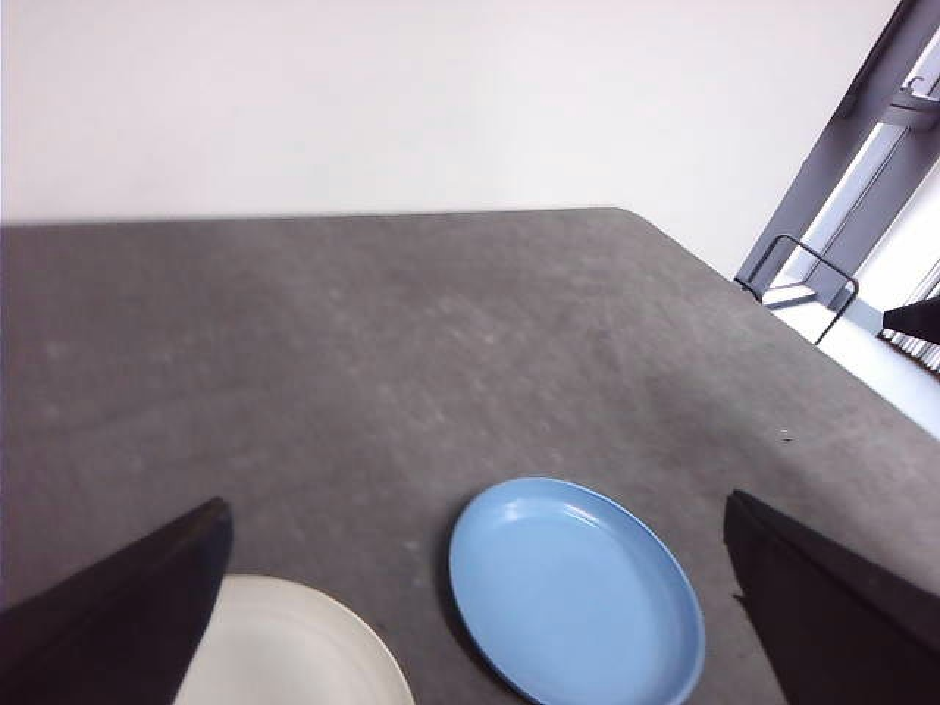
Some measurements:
**Left or right: which way must the jaws travel to line up with the white plate at (282,645)?**
left

**which direction should the robot hand go, and how much, to face the blue plate at (576,601) straight on
(in cm)**
right 7.1 cm / down 28.2 cm

**image from the wrist: is it up or down to get on the white plate at (282,645)**
down

**how far till the fingertips are even with the white plate at (282,645)
(in cm)**
21.8 cm

